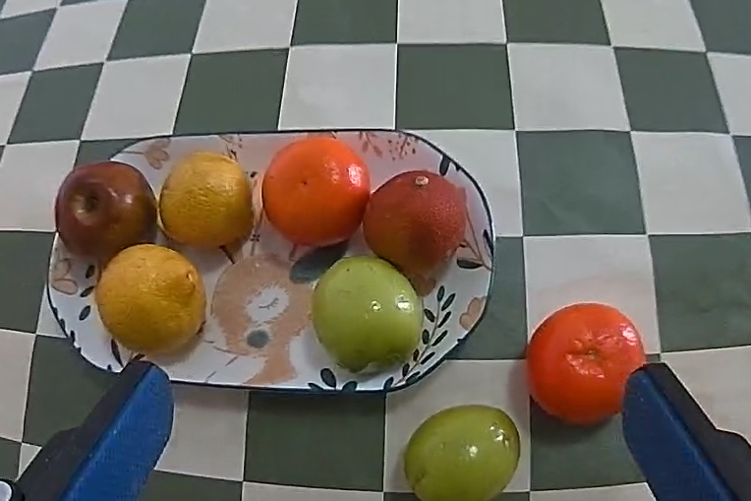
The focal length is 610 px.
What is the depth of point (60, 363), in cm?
33.7
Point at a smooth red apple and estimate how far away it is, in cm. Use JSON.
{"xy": [106, 210], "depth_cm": 31.3}
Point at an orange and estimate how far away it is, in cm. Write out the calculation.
Position in the image: (314, 183)
Opposite edges: (315, 135), (315, 246)
Apparent size = 246 - 135 = 111 px
True size ≈ 6.0 cm
Distance from the camera = focal length · true size / apparent size = 610 · 6.0 / 111 = 33.0 cm
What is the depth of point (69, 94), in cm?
42.9
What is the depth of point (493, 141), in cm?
38.5
